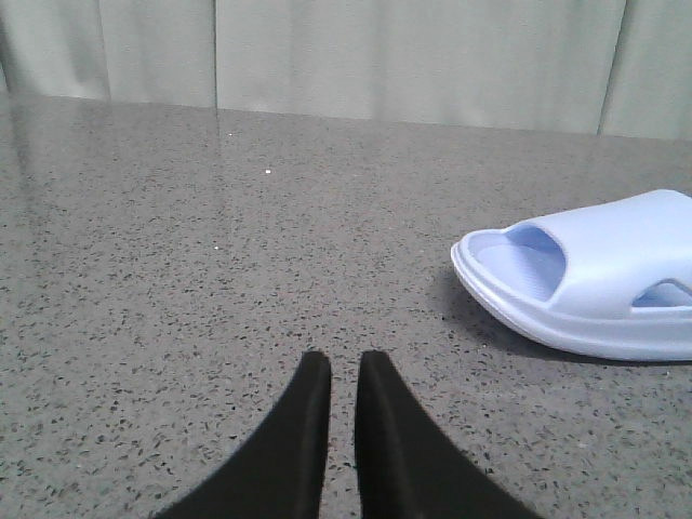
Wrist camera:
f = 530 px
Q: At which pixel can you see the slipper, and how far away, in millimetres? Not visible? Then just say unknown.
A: (x=590, y=275), 240 mm
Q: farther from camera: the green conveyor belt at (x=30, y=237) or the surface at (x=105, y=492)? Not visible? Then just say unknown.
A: unknown
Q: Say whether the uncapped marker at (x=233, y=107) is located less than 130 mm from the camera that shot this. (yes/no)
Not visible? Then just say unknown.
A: unknown
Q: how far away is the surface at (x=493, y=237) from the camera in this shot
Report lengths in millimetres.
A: 302
